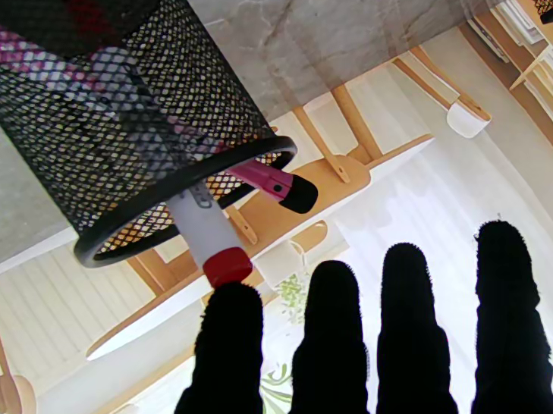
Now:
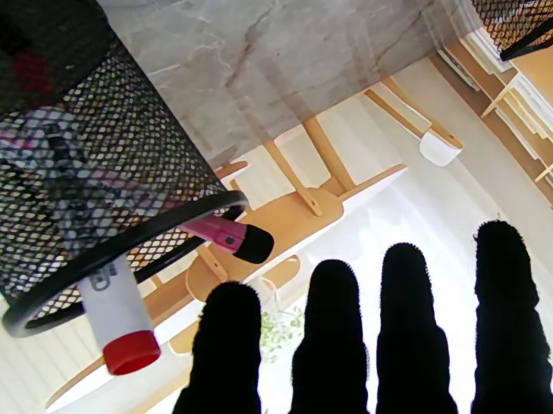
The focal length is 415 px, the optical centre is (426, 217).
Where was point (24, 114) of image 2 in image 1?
[91, 57]
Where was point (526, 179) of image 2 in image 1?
[552, 153]
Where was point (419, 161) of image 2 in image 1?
[446, 132]
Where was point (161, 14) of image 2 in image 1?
out of view
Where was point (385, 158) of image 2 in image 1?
[412, 127]
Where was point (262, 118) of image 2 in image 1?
[294, 83]
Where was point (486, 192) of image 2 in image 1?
[512, 166]
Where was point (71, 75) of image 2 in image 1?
[128, 22]
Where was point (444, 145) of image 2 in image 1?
[471, 116]
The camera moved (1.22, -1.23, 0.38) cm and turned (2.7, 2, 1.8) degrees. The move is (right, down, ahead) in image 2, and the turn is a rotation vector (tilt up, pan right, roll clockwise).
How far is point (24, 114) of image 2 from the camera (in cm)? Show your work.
Same point in image 1: (91, 57)
Lens distortion: too large to triangulate
Estimated depth ≈ 13.7 cm
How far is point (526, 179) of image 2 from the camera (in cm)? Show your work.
Same point in image 1: (552, 153)
Lens distortion: small
With the camera's turn undone = (552, 153) rotated by (-2.7, -2, -1.8) degrees = (534, 170)
Disparity in y = 170 - 179 = -9 px, too small to triangulate
Estimated depth ≈ 53.7 cm
